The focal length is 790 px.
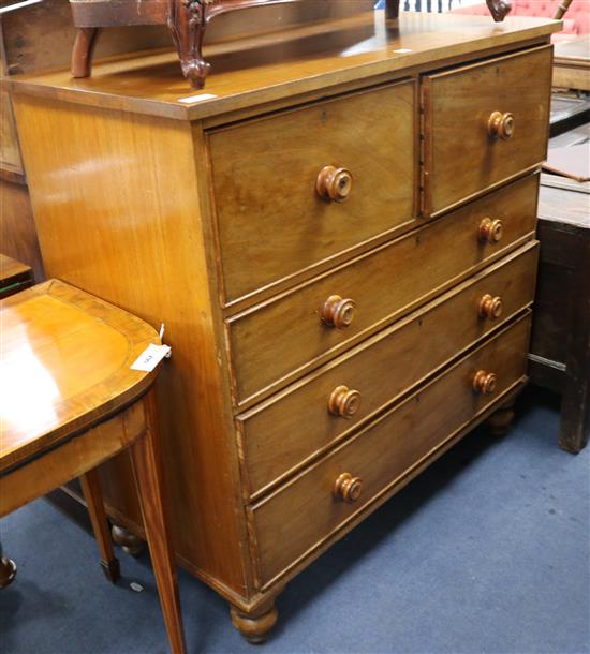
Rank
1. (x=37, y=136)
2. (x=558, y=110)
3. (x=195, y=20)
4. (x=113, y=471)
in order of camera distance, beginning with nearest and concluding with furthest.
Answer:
1. (x=195, y=20)
2. (x=37, y=136)
3. (x=113, y=471)
4. (x=558, y=110)

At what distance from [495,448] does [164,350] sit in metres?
1.14

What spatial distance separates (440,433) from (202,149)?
97 centimetres

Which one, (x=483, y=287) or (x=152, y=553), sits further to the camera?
(x=483, y=287)

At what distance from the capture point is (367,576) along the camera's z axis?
1.66m

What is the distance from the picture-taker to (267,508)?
1.36 meters

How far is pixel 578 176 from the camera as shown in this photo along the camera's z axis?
2.02 meters

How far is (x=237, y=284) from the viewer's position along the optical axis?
117cm

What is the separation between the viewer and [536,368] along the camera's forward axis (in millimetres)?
2020

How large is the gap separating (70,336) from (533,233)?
43.9 inches

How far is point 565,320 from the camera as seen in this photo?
1934 millimetres

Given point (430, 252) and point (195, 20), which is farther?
point (430, 252)

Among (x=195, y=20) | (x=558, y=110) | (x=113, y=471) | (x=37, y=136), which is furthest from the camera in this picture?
(x=558, y=110)

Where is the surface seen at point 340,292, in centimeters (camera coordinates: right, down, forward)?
(8, -6, 135)

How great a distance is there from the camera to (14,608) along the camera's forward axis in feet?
5.32

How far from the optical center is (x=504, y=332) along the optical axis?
187 cm

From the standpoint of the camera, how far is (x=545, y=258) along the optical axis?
1.89 metres

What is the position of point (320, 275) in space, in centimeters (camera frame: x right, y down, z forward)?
(4, -9, 130)

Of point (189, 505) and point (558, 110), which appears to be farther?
point (558, 110)

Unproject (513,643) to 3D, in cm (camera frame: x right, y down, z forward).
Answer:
(41, 60, 150)

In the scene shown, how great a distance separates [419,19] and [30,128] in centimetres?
86

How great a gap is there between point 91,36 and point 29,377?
55 centimetres

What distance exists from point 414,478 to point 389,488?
0.25 m
